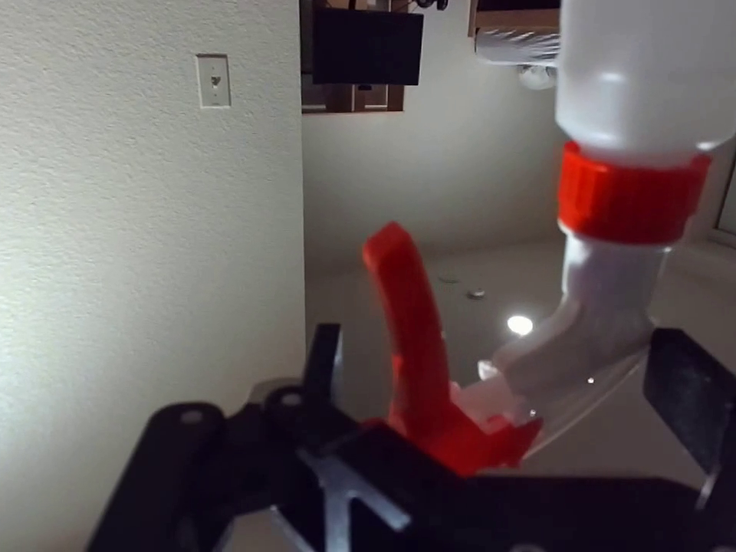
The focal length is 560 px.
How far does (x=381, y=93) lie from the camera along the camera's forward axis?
3568 mm

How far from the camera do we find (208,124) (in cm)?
131.9

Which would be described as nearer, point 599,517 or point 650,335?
point 599,517

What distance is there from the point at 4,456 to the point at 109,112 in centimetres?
85.4

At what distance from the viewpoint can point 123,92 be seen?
1216mm

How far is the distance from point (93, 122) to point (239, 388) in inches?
31.22

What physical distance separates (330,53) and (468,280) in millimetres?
1704

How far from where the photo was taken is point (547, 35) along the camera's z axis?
3046mm

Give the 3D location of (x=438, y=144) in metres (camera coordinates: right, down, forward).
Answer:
(0.482, -0.892, 3.803)

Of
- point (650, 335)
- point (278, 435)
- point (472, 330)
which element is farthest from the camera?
point (472, 330)

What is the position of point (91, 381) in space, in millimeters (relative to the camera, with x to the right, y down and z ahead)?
(-674, 258, 1408)

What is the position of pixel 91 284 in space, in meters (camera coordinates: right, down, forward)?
(-0.632, 0.021, 1.322)

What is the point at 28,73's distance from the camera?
1.129 meters

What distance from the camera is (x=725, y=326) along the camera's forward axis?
3.844 meters

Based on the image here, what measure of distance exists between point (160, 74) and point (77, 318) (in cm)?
58.6

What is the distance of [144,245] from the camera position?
4.418 ft

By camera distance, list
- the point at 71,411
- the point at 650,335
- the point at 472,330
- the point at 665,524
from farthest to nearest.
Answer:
the point at 472,330
the point at 71,411
the point at 650,335
the point at 665,524

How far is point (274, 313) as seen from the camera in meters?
1.572

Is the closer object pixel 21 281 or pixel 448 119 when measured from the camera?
pixel 21 281

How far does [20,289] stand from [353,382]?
1.633 meters

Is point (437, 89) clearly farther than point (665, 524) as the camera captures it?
Yes

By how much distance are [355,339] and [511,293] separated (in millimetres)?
1242

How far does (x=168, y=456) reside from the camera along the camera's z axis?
0.099 meters
